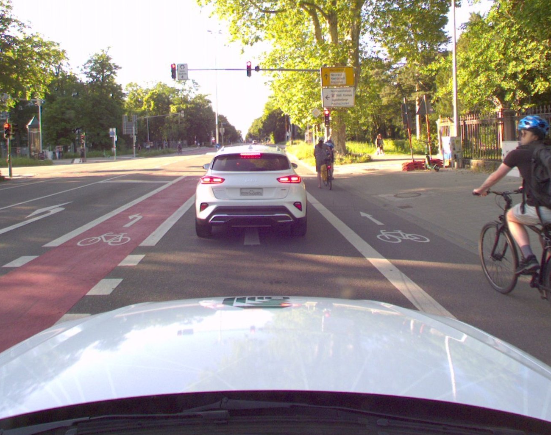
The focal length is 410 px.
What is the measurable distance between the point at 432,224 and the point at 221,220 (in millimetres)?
4024

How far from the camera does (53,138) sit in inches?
2222

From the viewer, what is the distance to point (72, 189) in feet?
44.9

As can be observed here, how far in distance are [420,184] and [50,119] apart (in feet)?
190

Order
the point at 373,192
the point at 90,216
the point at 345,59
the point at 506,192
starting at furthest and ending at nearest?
the point at 345,59 → the point at 373,192 → the point at 90,216 → the point at 506,192

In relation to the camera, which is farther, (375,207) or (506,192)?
(375,207)

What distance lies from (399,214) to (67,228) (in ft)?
21.7

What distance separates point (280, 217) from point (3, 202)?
364 inches

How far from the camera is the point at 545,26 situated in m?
10.5

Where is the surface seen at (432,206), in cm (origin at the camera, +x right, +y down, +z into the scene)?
(340, -27, 930)

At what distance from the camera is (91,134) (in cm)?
5817

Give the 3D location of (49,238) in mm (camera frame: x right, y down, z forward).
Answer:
(-3752, 334, 6781)

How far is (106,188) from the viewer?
1387 cm

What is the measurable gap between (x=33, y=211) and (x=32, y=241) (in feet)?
10.7

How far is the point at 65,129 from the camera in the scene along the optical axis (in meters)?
59.0

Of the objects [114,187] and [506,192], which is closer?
[506,192]

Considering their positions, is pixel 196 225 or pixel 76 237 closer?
pixel 76 237

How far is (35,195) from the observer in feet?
40.8

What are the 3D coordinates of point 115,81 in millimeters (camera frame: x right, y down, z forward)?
(-30847, -25493, 74454)

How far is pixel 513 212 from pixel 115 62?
69545mm

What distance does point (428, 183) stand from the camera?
12.8 m

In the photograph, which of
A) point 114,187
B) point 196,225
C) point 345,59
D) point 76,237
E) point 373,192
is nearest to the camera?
point 76,237

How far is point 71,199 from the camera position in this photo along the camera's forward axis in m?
11.3
